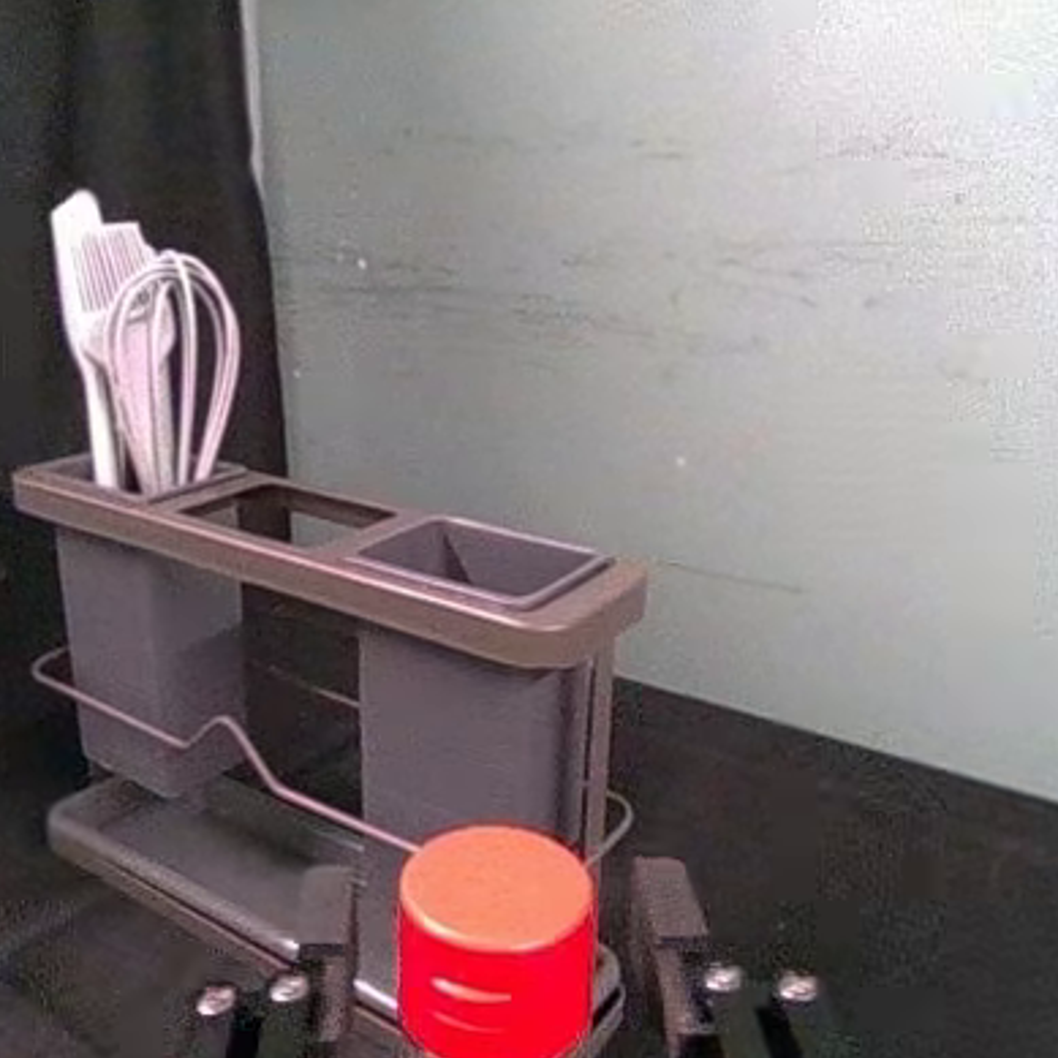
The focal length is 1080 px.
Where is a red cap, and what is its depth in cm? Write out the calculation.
Pixel: (499, 950)
Edges: (398, 951), (596, 951)
Size in the image = 596 - 398 = 198 px
Actual size ~ 2.8 cm
Distance = focal length * actual size / size in the image = 1080 * 2.8 / 198 = 15.3 cm
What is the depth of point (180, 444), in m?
0.392
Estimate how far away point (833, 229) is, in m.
0.739
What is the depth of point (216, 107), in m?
0.966
